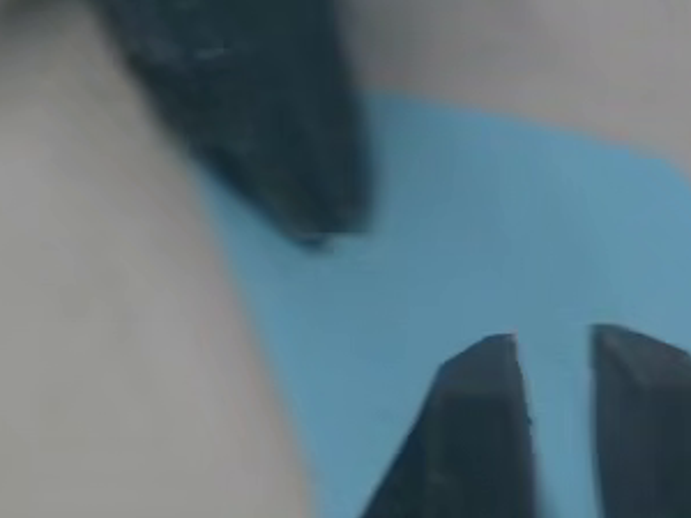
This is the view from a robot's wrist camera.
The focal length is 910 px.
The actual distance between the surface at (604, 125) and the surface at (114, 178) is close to 85 millimeters.
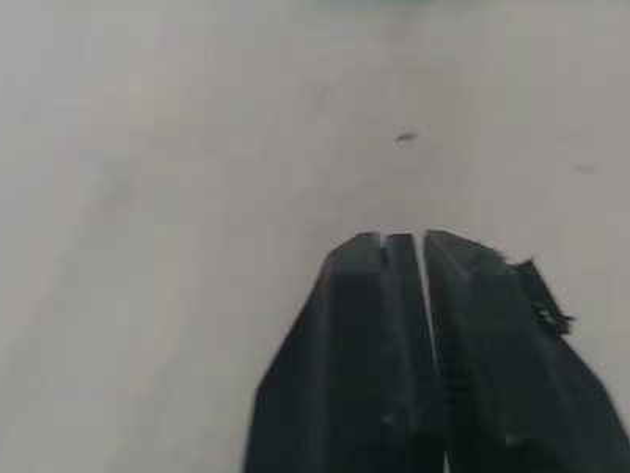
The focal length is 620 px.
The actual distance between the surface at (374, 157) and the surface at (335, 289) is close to 153 millimeters.
